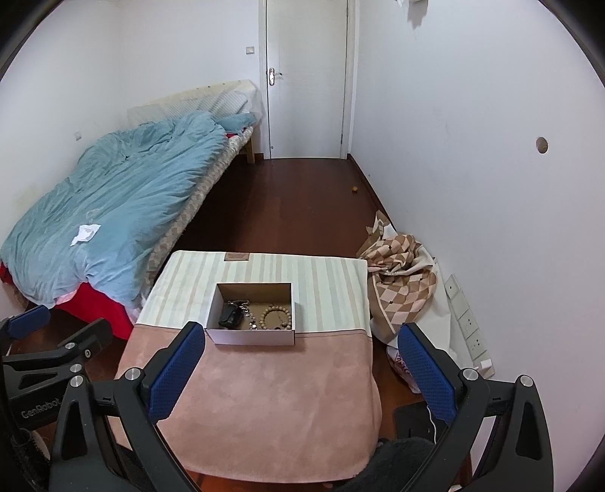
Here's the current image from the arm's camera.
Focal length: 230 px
How far off is pixel 226,114 from whoever took this picture?
[A] 1.21 metres
[B] 1.90 metres
[C] 2.98 metres

[B] 1.90 metres

Okay, pixel 312,440 versus pixel 320,136: which one's closer to the camera?
[A] pixel 320,136
[B] pixel 312,440

[B] pixel 312,440

Work out how far pixel 271,153 is from the camera's viewpoint.
[A] 4.97 metres
[B] 1.19 metres
[C] 2.43 metres
[D] 10.17 metres

[C] 2.43 metres

What depth does the camera see pixel 414,352 at?
[A] 0.02 metres
[B] 0.04 metres
[C] 0.09 metres

[C] 0.09 metres

Determine whether pixel 400,165 is positioned at a distance of less than 3 metres from the camera.
[A] Yes
[B] No

[A] Yes

If I'm looking through this camera, how far away is pixel 186,99?
[A] 1.01 metres
[B] 1.77 metres

[B] 1.77 metres

Calculate the distance from pixel 312,440 to pixel 400,165.
[A] 1.38 metres
[B] 2.54 metres

[A] 1.38 metres

